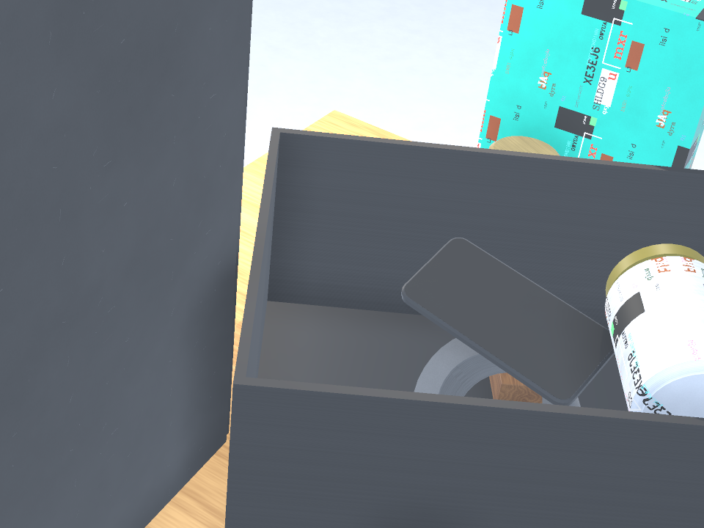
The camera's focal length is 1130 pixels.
How far is the phone at column 510, row 320 from where the picture was taken? Roughly is fine.
around 80 centimetres
Check whether the distance from the camera to the jar at column 659, row 328 exceeds 130 centimetres. Reply YES or NO.
NO
Less than 800 centimetres from the camera: is that where the point at column 419, row 88 is? Reply YES or NO.
YES
